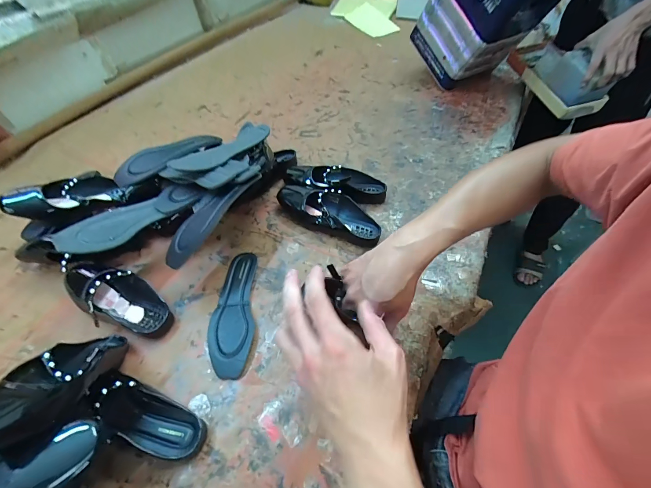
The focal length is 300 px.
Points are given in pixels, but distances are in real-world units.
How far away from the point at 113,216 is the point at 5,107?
0.617 meters

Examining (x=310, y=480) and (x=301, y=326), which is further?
(x=310, y=480)

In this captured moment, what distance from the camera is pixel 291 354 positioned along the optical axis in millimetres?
268

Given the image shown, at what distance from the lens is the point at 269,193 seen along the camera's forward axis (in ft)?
2.241

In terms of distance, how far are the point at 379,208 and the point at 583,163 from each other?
360 millimetres

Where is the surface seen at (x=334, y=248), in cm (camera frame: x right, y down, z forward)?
(1.7, 0.8, 57.4)

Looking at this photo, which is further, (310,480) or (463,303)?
(463,303)

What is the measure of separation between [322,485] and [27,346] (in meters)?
0.516

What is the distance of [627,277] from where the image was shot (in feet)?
0.791

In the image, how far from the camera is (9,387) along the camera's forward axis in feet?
1.000

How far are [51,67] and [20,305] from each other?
0.724m

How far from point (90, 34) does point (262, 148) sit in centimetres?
87.0

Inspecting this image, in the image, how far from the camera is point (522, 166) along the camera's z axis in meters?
0.360

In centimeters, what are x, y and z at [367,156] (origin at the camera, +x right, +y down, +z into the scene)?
(10.4, -22.0, 75.2)

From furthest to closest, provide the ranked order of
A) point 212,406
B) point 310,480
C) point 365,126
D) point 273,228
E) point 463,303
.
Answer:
point 365,126 → point 273,228 → point 463,303 → point 212,406 → point 310,480

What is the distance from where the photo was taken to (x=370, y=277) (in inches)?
13.99

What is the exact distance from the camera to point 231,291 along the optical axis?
1.749ft

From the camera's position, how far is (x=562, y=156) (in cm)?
33.6

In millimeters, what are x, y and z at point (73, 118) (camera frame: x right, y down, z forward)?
(-815, -406, 970)

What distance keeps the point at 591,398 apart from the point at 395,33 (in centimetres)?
147.4

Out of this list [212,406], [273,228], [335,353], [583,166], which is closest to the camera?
[335,353]

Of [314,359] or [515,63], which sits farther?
[515,63]

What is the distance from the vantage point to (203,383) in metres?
0.452
